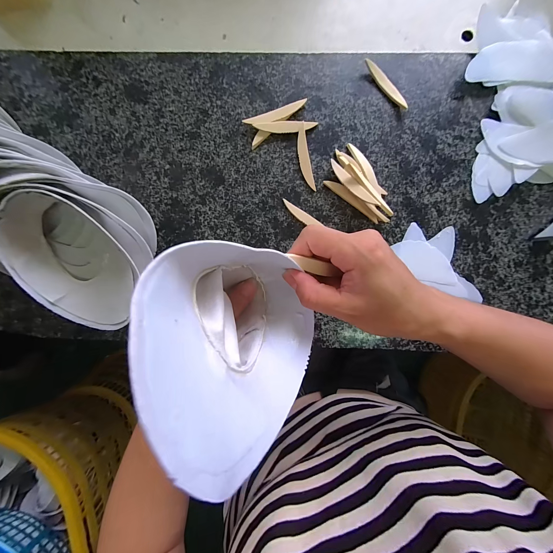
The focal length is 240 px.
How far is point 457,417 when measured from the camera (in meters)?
0.735

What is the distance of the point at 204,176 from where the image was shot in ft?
1.052

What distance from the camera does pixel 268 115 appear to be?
30.9cm

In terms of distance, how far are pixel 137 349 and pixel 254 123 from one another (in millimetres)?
317

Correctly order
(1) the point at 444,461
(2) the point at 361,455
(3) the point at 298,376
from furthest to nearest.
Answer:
1. (2) the point at 361,455
2. (1) the point at 444,461
3. (3) the point at 298,376

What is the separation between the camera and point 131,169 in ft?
1.058

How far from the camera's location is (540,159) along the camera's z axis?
0.295 metres

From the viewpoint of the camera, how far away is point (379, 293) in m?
0.168

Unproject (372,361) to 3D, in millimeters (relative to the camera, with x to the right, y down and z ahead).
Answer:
(159, 142, 405)

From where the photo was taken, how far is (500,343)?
190 mm

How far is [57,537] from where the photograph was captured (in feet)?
1.688

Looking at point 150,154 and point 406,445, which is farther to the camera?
point 150,154

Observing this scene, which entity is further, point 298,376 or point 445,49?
point 445,49

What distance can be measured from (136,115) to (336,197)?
284mm

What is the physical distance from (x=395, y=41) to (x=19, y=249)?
20.75 inches

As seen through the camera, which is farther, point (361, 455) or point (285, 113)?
point (285, 113)

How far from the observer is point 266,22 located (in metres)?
0.337

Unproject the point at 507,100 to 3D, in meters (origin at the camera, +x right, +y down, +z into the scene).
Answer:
(0.286, -0.217, 0.300)

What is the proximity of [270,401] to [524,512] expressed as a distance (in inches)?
7.86

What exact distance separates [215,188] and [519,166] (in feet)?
1.250

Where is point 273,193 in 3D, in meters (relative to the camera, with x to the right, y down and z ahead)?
(-0.004, -0.108, 0.319)

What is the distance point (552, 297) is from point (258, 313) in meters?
0.372

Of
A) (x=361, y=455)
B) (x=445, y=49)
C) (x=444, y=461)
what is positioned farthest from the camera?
(x=445, y=49)
